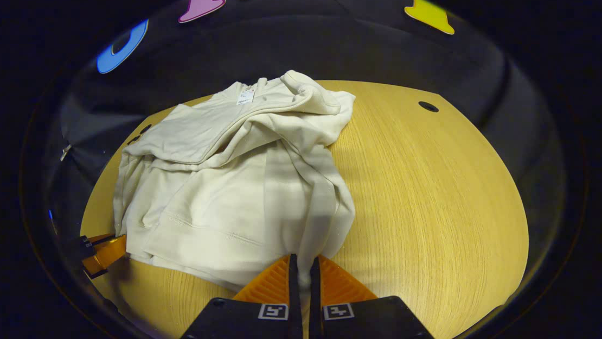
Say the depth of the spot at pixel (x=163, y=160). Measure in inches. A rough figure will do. 9 inches
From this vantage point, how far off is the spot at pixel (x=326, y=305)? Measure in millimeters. 65 millimeters
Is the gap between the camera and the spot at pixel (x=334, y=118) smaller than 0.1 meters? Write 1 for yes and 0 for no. 0
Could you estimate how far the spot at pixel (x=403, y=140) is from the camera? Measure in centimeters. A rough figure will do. 25 centimeters
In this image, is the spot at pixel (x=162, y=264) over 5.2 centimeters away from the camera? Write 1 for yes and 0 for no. 1
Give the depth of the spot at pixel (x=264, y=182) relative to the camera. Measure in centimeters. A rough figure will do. 19 centimeters
